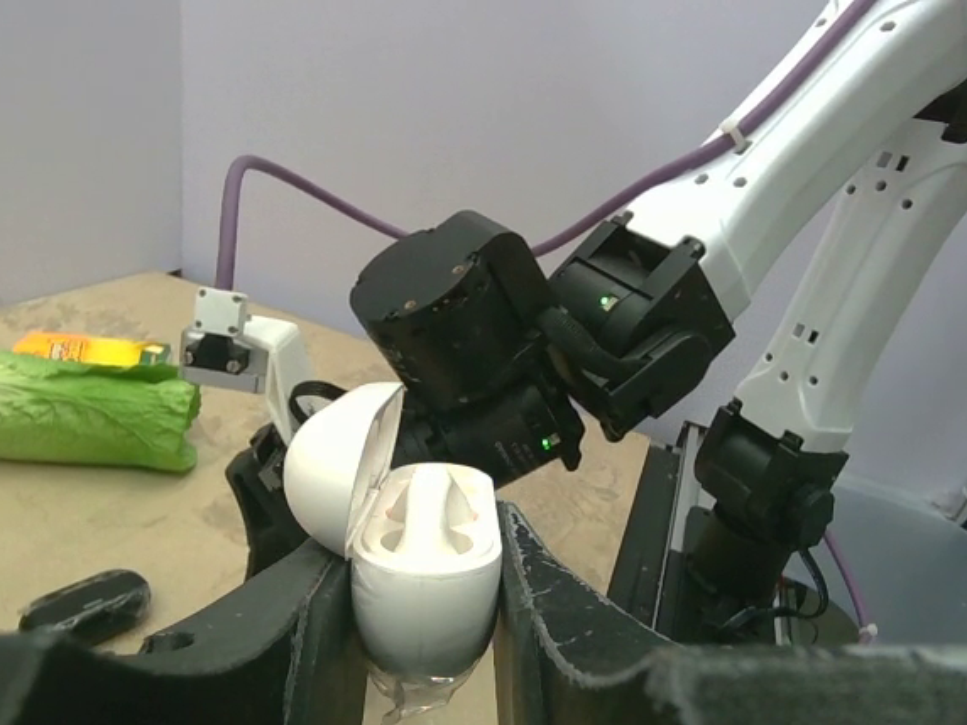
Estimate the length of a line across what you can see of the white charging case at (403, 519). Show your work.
Physical size: about 4.8 cm
Edges: (339, 399), (478, 657)
Size in pixels = sqrt((478 - 339)^2 + (657 - 399)^2) = 293 px
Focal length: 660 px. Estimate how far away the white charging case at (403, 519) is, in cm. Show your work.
Distance = focal length * physical size / size in pixels = 660 * 4.8 / 293 = 10.8 cm
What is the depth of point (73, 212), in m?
0.76
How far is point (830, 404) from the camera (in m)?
0.41
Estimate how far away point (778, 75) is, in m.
0.31
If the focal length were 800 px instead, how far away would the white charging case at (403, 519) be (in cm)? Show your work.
Distance = focal length * physical size / size in pixels = 800 * 4.8 / 293 = 13.1 cm
